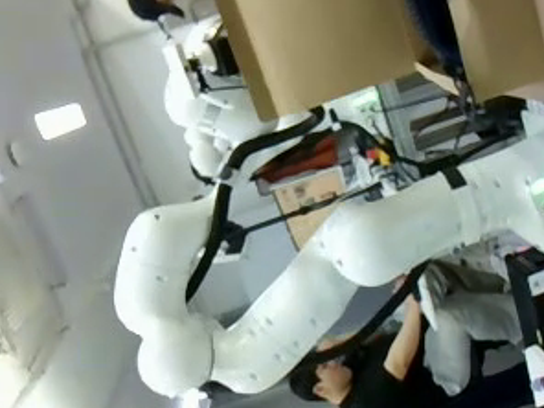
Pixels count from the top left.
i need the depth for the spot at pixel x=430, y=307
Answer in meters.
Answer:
2.76
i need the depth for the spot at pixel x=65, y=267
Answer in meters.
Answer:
3.76
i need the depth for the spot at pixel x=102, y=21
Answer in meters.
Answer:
5.90
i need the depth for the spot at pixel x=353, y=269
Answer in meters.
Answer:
0.91
